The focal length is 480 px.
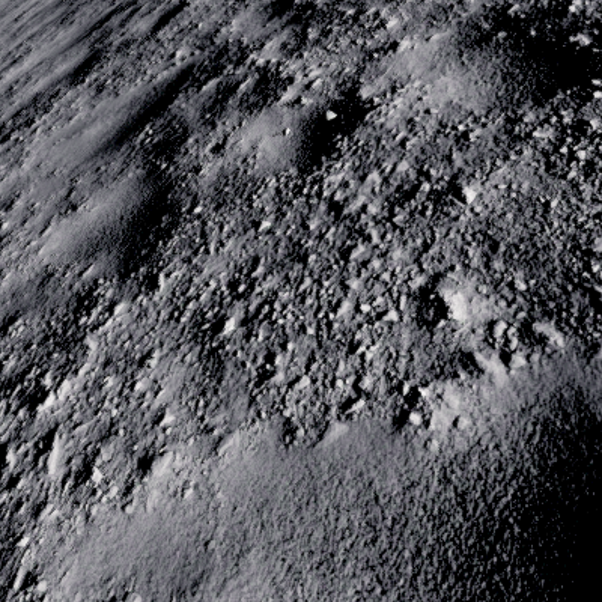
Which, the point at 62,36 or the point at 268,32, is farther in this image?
the point at 62,36

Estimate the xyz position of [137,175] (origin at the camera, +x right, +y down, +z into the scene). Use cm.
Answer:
(-112, -84, 321)

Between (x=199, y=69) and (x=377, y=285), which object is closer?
(x=377, y=285)

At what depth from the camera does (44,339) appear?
2.32 m

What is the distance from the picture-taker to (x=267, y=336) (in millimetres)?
1871

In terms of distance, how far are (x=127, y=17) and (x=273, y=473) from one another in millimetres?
7012

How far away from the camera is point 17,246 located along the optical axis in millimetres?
3137

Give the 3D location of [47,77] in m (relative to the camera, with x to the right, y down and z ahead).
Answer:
(-3.29, -2.87, 6.05)

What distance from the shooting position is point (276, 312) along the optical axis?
1943 mm

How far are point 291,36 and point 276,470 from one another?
137 inches

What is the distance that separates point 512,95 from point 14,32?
11.0 m

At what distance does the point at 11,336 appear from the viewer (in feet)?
7.99

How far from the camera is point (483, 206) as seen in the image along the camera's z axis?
6.49ft

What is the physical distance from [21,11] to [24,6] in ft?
1.42

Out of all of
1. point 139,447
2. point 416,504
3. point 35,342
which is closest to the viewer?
point 416,504

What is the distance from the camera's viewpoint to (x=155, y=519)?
1473mm

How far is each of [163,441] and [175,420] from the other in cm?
9

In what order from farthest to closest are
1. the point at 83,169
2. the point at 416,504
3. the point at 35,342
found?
the point at 83,169 → the point at 35,342 → the point at 416,504

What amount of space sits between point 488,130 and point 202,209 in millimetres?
1415

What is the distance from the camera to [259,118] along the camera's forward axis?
3148 millimetres

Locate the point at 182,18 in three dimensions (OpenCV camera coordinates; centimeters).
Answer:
(-133, -307, 540)

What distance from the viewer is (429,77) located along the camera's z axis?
275cm

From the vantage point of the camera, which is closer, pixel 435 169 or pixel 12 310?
pixel 435 169
